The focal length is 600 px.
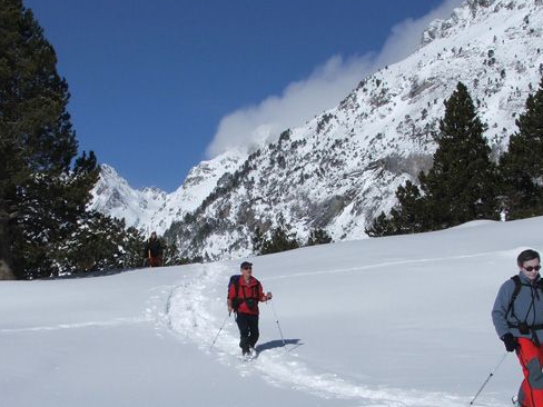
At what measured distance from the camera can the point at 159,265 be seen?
94.6ft

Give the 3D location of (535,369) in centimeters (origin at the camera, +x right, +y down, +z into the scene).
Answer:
(284, 179, 643)

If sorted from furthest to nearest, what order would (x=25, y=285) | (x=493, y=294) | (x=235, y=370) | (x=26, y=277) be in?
(x=26, y=277) → (x=25, y=285) → (x=493, y=294) → (x=235, y=370)

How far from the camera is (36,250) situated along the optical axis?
71.3 feet

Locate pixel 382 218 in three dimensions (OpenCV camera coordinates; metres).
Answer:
(7.79, 1.06, 42.01)

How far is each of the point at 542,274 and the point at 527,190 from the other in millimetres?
21042

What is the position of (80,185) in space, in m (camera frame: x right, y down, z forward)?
(-7.06, -0.68, 22.09)

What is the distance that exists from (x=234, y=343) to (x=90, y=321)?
4.50 metres

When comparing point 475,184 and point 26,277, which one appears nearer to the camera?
point 26,277

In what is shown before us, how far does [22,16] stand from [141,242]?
12.1 meters

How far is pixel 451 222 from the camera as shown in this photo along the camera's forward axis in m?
35.7

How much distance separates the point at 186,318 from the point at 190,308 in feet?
3.67

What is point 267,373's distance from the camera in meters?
9.74

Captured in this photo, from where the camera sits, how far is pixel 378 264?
18718 millimetres

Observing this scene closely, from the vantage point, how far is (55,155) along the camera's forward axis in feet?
74.6

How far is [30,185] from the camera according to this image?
21821 millimetres

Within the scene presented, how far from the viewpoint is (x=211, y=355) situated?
1129 cm

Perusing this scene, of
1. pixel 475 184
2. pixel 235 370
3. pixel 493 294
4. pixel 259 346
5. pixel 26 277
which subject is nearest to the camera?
pixel 235 370

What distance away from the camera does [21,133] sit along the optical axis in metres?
21.3

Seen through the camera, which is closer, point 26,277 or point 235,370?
point 235,370

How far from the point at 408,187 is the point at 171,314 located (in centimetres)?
2619

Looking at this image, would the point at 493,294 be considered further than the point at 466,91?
No

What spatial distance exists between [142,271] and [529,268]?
1955cm
